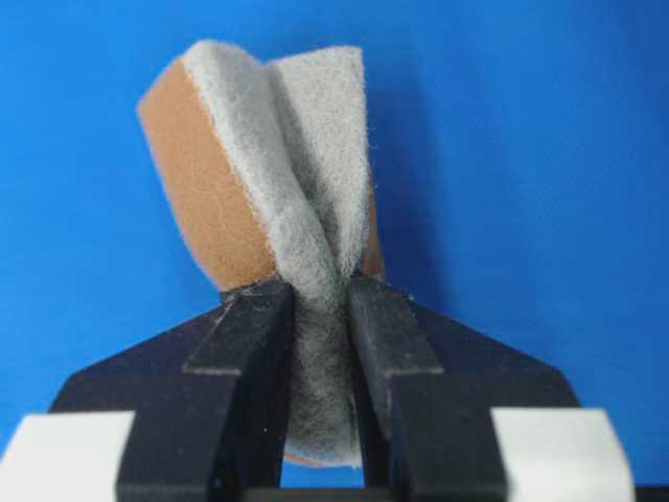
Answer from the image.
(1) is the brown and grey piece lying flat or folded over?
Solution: folded over
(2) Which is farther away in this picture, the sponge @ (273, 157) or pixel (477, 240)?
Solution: pixel (477, 240)
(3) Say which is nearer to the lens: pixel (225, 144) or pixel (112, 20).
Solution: pixel (225, 144)
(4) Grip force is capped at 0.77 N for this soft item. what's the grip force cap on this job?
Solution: The grip force cap is 0.77 N.
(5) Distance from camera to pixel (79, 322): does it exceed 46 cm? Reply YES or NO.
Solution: NO.
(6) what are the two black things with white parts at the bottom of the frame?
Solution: the gripper's fingers
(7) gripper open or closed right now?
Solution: It's closed, pinching the soft brown and grey piece.
